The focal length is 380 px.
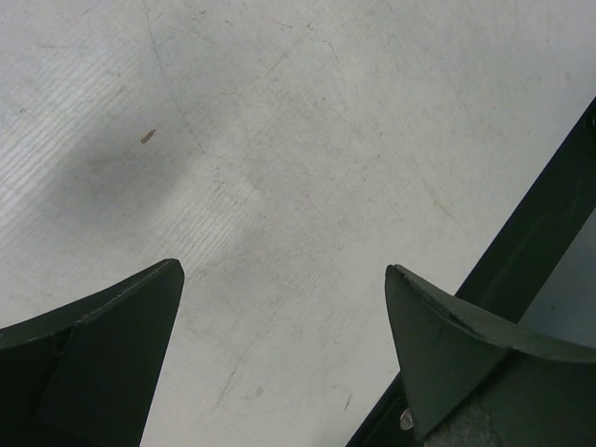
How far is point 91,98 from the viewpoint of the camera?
231 mm

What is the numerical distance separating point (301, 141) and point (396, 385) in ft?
0.951

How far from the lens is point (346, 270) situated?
34.9 cm

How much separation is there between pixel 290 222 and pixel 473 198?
0.222 metres

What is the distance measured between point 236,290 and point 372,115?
0.617ft

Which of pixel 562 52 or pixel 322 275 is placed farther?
pixel 562 52

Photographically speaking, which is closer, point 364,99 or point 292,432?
point 364,99

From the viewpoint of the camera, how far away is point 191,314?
288mm

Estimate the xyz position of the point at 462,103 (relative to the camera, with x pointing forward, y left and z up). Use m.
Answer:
(0.374, -0.162, 0.119)

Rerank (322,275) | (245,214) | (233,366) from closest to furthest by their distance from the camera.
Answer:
1. (245,214)
2. (233,366)
3. (322,275)

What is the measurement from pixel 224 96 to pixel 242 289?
0.148m

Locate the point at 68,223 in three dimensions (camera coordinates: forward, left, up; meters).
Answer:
(0.238, 0.147, 0.000)

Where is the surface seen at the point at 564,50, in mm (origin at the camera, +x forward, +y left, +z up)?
(430, -304, 197)

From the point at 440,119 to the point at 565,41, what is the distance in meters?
0.205

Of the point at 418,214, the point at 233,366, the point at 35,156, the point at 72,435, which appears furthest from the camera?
the point at 418,214

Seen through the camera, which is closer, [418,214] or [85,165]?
[85,165]

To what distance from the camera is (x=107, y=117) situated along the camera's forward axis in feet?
0.777

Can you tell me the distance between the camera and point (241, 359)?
0.317 m

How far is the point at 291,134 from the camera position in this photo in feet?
0.975

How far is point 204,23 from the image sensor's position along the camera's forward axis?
0.252 m

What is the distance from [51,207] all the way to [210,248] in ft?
0.350

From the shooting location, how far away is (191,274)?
0.926 ft

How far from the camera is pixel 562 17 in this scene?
417 millimetres
